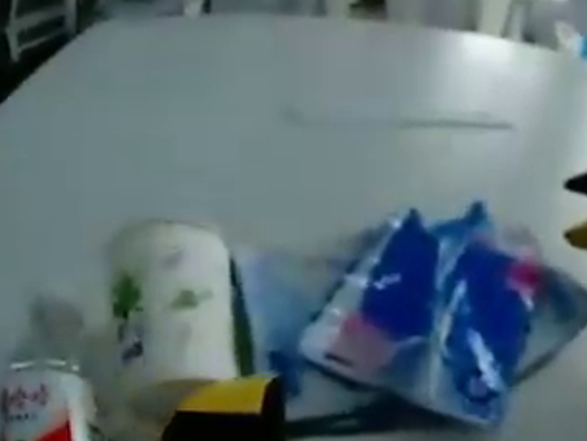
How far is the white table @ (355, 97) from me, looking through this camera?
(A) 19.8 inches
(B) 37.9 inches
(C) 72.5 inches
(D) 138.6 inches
(A) 19.8 inches
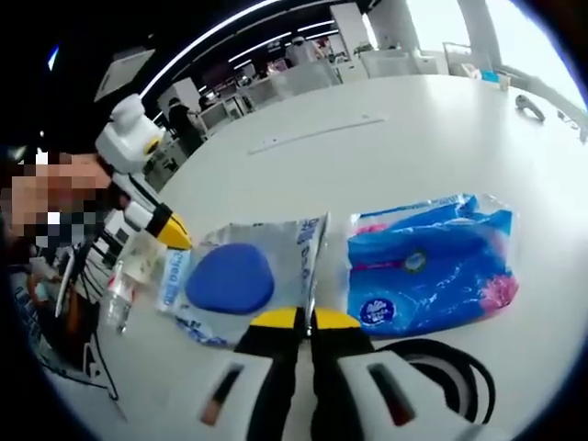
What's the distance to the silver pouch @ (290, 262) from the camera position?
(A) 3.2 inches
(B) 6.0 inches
(B) 6.0 inches
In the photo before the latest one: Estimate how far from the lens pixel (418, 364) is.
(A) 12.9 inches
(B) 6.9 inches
(B) 6.9 inches
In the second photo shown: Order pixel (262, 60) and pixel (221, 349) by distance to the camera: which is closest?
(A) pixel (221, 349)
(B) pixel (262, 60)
(A) pixel (221, 349)
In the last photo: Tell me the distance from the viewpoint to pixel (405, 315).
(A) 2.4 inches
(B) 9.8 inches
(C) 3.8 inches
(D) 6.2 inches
(C) 3.8 inches
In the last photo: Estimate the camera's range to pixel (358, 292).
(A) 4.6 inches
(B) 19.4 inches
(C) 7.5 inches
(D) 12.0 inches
(A) 4.6 inches
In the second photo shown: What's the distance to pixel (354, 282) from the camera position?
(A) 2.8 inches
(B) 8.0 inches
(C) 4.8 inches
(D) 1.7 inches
(C) 4.8 inches
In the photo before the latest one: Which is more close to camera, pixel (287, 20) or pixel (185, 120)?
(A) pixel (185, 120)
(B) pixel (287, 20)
(A) pixel (185, 120)
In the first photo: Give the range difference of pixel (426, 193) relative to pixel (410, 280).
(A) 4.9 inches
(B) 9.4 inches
(A) 4.9 inches
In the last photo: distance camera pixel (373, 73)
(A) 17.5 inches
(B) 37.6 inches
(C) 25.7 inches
(B) 37.6 inches
